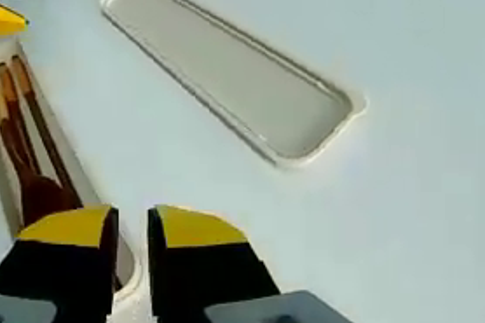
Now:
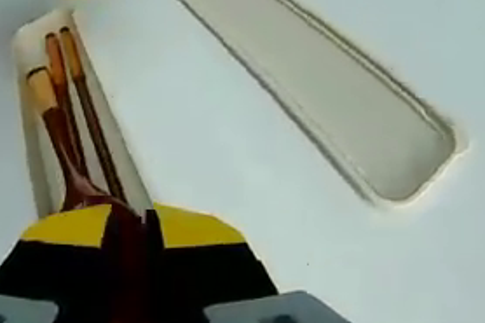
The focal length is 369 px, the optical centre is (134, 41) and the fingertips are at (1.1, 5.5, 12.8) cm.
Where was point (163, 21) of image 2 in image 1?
[98, 42]
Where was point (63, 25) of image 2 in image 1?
[13, 53]
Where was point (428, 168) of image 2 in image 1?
[326, 129]
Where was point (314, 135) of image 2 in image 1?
[225, 118]
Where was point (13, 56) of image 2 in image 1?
out of view
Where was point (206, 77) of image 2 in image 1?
[135, 86]
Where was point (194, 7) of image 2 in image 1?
[124, 27]
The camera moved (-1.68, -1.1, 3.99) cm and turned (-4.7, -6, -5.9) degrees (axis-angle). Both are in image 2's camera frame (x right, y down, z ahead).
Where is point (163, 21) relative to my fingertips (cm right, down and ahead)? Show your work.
In image 1: (98, 42)
Lens distortion: small
Corrected for the turn = (98, 42) rotated by (4.7, 6, 5.9) degrees = (138, 10)
Disparity in x = 138 - 163 = -25 px
Pixels from centre = 138 - 134 = 4 px
Depth = (focal length · move right - pixels from centre · move ahead) / disparity = (369 · (-1.68) - 4 · 3.99) / (-25) = (-619.92 - 15.96) / (-25) = -635.88 / (-25) = 25.4 cm
Right of the camera = (x - centre x) · depth / focal length = (163 - 134) · 25.4 / 369 = 2.0 cm
Down from the camera = (y - centre y) · depth / focal length = (21 - 41) · 25.4 / 369 = -1.4 cm
From the fingertips = (right, down, depth) - fingertips = (2.0, -1.4, 25.4) - (1.1, 5.5, 12.8) = (0.9, -6.9, 12.6) cm
Would the fingertips close on that exact spot? no
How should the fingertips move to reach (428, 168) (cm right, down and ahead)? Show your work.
In image 1: (326, 129)
Lens distortion: too large to triangulate
Estimated depth ≈ 11.3 cm
Right of the camera ≈ 12.5 cm
Down from the camera ≈ 5.4 cm
From the fingertips = (right, down, depth) - fingertips = (12.5, 5.4, 11.3) - (1.1, 5.5, 12.8) = (11.4, -0.1, -1.5) cm
Would the fingertips close on that exact spot? no
